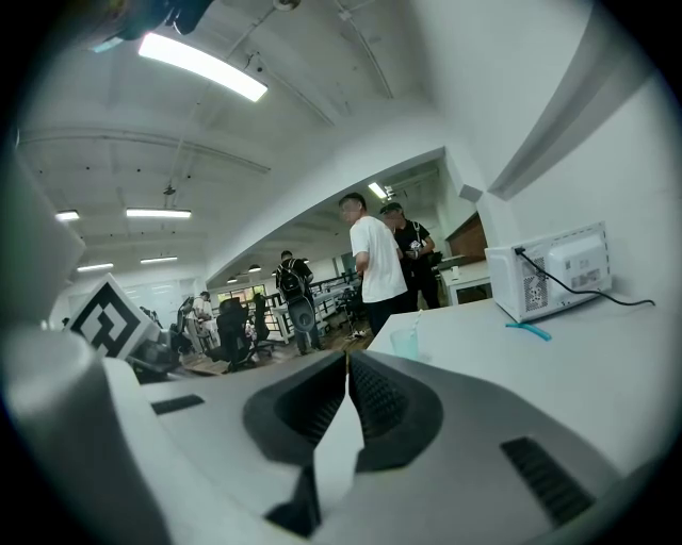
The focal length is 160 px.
<question>Point (466, 319) from point (336, 347), distance (metres)?</question>
<answer>~2.09 m.</answer>
<question>In this image, which is closer: point (261, 194) or point (466, 319)?</question>
<answer>Point (466, 319).</answer>
<question>I want the one farther from the camera, point (442, 339) or point (336, 347).</question>
<answer>Point (336, 347).</answer>
<question>Tell me the distance between the camera and point (263, 216). Report lengths in metres.</question>
<answer>~2.90 m.</answer>
<question>If I'm looking through this camera, how far away is point (270, 280) (metres)?</question>
<answer>~5.00 m.</answer>
<question>At what distance from the camera does point (324, 139) appear (metres)?</question>
<answer>~2.04 m.</answer>
<question>Judging from the image, how far is point (261, 194) from point (324, 139) (metres)?</question>
<answer>~1.68 m.</answer>
<question>What distance is there between point (263, 216) and point (442, 339) (metres)?</question>
<answer>~3.38 m.</answer>
